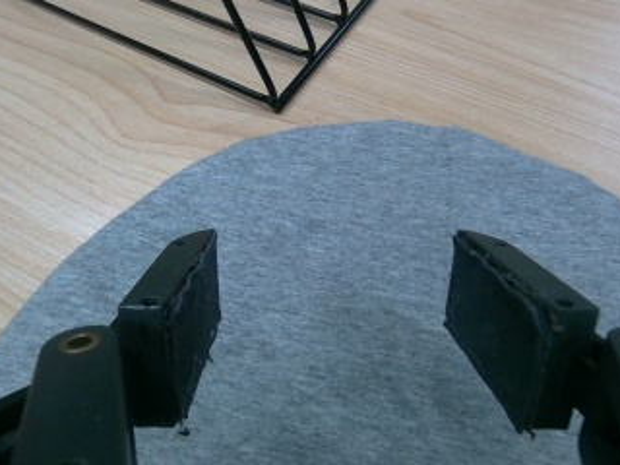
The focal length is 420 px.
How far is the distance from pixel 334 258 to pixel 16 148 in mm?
142

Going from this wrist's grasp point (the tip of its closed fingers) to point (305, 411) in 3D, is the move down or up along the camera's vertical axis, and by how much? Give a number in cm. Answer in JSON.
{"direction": "down", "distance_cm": 4.6}

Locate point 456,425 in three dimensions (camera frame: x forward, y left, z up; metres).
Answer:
(0.122, -0.042, -0.056)

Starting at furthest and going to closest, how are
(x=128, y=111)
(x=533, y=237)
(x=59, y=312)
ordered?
(x=128, y=111), (x=533, y=237), (x=59, y=312)

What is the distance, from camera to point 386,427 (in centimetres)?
12.2

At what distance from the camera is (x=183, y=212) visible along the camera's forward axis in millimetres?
152

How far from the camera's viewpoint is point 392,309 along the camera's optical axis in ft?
0.45

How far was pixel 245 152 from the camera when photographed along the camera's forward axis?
164 mm

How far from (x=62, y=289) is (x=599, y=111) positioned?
222mm

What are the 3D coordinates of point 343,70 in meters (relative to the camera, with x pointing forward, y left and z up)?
(0.194, -0.016, 0.075)

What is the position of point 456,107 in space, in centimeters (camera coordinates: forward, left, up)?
(18.4, -6.3, 5.4)

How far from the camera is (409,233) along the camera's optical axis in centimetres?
15.0

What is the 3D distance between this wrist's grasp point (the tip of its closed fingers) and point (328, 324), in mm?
33

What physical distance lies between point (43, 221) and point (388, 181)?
0.13 meters

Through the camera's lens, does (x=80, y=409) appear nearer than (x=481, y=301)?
Yes

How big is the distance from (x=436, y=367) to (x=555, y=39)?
17.3 cm

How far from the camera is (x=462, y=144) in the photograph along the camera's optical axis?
166 millimetres

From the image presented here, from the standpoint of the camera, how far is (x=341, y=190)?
0.518ft

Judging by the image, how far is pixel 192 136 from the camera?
0.18 metres

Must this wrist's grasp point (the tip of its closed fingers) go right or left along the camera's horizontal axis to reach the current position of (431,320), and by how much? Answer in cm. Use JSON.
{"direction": "right", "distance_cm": 3.3}

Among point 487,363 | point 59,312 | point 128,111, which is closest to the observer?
point 487,363

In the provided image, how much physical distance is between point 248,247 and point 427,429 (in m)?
0.08

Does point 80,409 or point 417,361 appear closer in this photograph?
point 80,409

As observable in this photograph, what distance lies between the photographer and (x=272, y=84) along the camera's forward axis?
0.18 m

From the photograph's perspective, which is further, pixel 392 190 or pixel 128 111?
pixel 128 111

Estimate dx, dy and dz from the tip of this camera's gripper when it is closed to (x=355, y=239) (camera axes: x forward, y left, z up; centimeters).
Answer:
(3.7, -1.0, 0.4)
